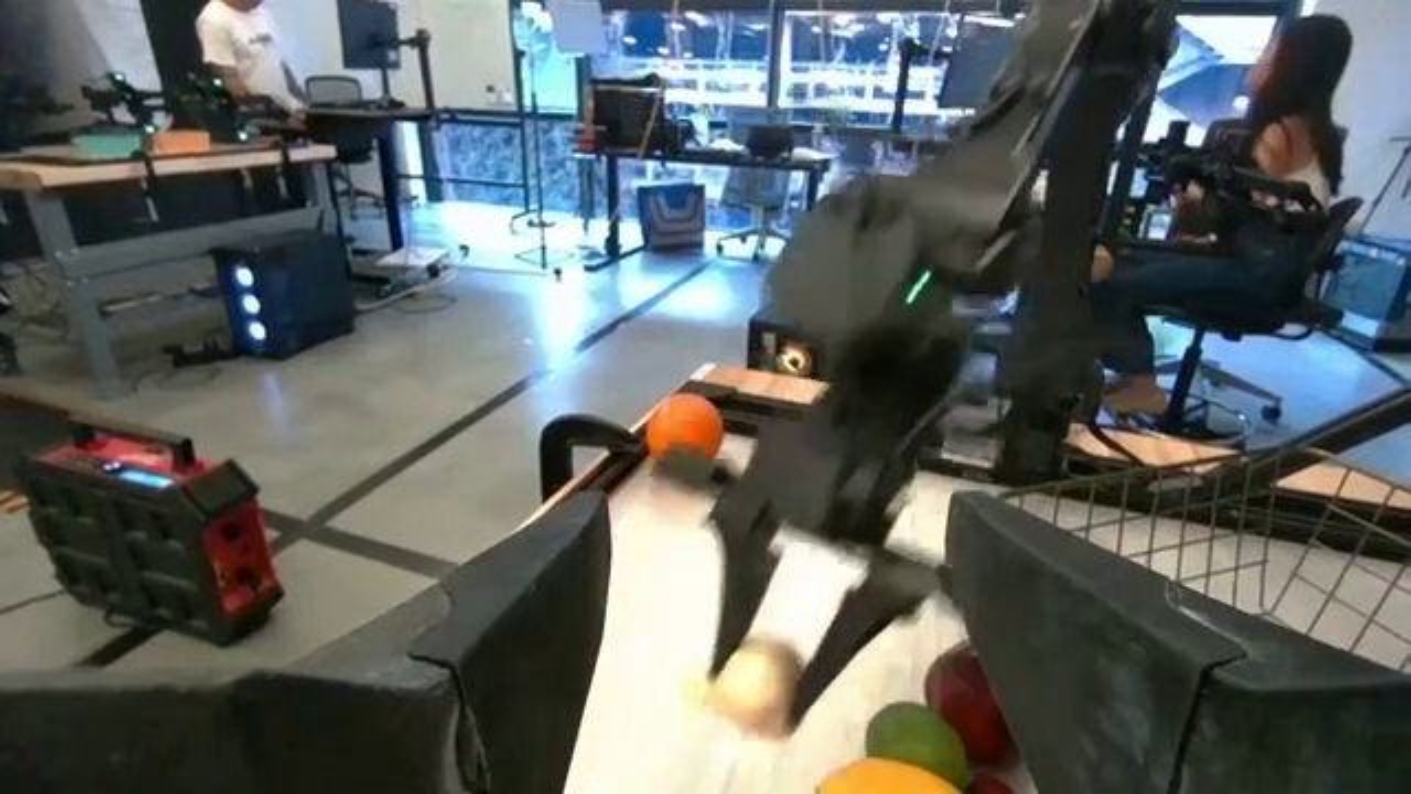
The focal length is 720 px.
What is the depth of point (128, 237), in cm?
277.0
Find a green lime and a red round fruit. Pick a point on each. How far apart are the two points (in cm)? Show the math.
Green lime: pixel (913, 737), depth: about 36.8 cm
Red round fruit: pixel (957, 684), depth: about 38.5 cm
Difference across the image: about 3.5 cm
Depth difference = 38.5 - 36.8 = 1.7 cm
Distance = sqrt(difference across the image^2 + depth difference^2) = sqrt(3.5^2 + 1.7^2) = 3.9 cm
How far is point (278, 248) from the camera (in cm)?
300.0
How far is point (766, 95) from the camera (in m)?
4.290
